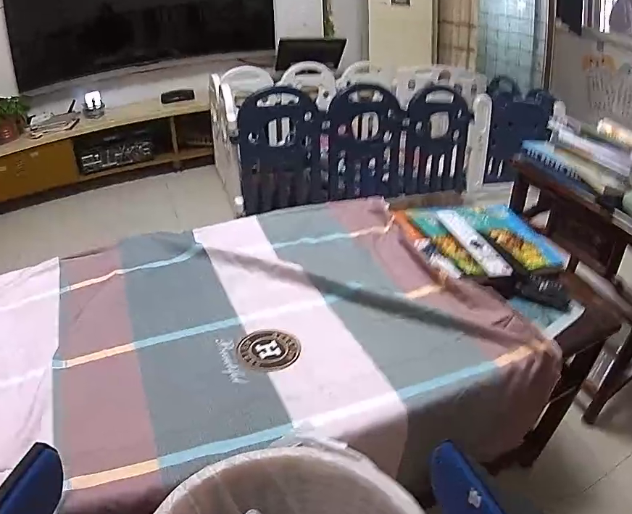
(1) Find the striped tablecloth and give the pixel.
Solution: (184, 354)
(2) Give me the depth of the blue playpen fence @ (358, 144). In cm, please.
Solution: 190
